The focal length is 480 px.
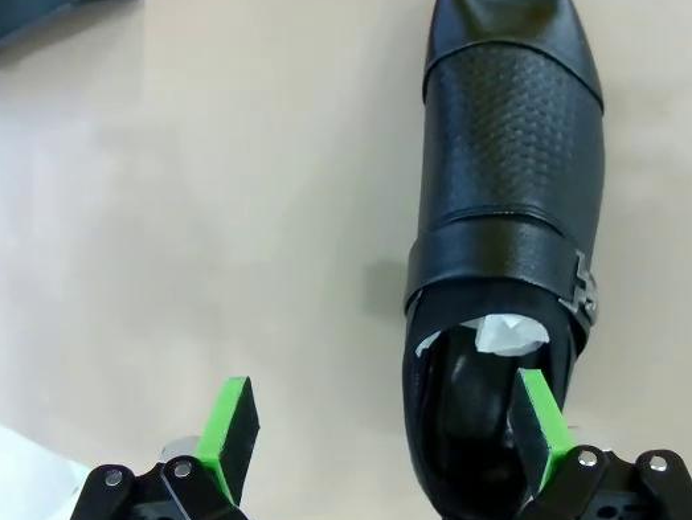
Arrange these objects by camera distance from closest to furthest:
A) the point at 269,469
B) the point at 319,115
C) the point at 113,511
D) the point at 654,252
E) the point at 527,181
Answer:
the point at 113,511, the point at 527,181, the point at 654,252, the point at 319,115, the point at 269,469

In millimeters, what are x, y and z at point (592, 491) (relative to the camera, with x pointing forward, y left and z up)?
(78, -48, -46)

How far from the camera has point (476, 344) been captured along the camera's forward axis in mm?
165

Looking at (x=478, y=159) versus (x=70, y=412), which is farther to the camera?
(x=70, y=412)

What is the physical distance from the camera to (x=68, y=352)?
378 millimetres

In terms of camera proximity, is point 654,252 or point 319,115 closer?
point 654,252

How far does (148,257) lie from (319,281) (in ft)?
0.425

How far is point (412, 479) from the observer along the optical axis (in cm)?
29.2

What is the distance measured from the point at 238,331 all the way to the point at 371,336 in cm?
9.0

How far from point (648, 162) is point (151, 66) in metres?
0.303

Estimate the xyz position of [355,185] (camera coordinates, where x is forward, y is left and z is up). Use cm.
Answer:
(25.8, -0.5, 4.0)

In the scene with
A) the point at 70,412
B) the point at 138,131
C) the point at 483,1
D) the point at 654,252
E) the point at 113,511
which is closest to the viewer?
the point at 113,511

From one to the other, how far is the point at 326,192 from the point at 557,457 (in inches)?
7.82

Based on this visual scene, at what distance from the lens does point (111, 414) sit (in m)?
0.378

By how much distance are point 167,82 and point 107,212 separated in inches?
4.20

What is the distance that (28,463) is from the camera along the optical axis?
1.635ft

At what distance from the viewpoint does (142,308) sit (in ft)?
1.086

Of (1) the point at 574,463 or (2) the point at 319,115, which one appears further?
(2) the point at 319,115

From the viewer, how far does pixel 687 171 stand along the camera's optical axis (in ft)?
0.648

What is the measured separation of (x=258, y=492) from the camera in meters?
0.340

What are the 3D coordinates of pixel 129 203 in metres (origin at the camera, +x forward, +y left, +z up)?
(0.313, 0.153, 0.039)

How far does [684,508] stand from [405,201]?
0.668ft

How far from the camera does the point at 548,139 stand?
168 mm
